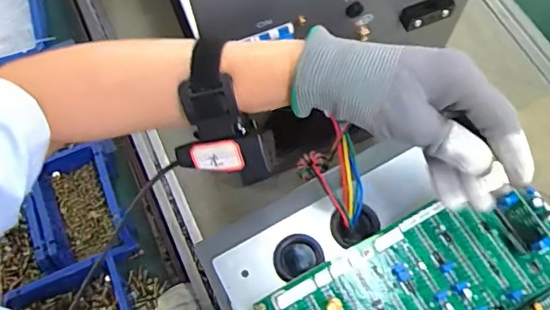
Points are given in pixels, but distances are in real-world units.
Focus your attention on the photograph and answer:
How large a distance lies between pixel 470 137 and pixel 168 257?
495 millimetres

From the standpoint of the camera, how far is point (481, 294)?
14.86 inches

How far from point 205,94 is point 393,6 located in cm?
22.8

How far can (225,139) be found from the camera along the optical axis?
360mm

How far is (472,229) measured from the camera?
1.303 ft

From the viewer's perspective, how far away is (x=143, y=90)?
0.34 m

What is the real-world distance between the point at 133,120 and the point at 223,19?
10.8 cm

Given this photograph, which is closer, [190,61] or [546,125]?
[190,61]

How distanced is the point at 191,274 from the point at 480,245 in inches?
16.86

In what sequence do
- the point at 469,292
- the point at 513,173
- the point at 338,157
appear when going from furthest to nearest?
1. the point at 338,157
2. the point at 469,292
3. the point at 513,173

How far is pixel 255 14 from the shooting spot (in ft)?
1.32

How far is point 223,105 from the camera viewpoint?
0.33 m

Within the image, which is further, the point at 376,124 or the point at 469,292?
the point at 469,292

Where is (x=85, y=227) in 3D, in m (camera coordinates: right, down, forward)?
(-0.261, 0.100, 0.691)

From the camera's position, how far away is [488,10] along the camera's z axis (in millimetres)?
846

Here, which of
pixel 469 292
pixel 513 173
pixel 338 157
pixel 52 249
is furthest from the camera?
pixel 52 249

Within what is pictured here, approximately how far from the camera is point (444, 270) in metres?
0.38

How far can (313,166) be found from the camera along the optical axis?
1.502ft

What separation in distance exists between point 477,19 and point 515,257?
56.3 centimetres

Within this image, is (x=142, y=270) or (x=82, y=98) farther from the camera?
(x=142, y=270)

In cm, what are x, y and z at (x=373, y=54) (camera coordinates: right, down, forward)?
(6.1, -6.1, 30.7)

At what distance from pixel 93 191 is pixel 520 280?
0.56m

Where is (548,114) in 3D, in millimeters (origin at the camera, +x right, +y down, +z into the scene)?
(425, -63, 777)
